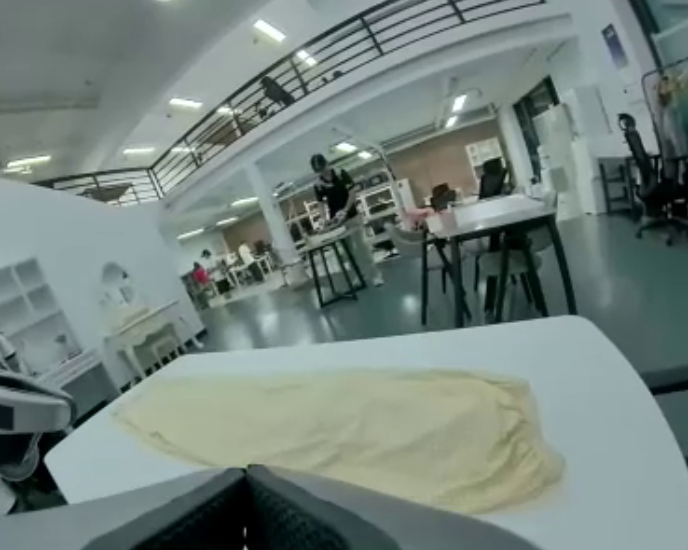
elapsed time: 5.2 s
### When you look at this picture and think about how far things are from the camera, which would you say is nearer, point [174, 286] or the pants at pixel [347, 424]?
pants at pixel [347, 424]

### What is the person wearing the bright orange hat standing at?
The hat is dark, not orange; they're at a table.

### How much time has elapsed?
The elapsed time is 5.2 s.

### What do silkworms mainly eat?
Mulberry leaves

### Measure the straight-line distance from the pants at pixel [347, 424] to point [278, 403]. (in metres) Just the number.
0.15

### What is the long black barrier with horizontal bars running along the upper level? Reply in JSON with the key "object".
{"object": "railing"}

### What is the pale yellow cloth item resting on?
The pale yellow cloth item is resting on a white table.

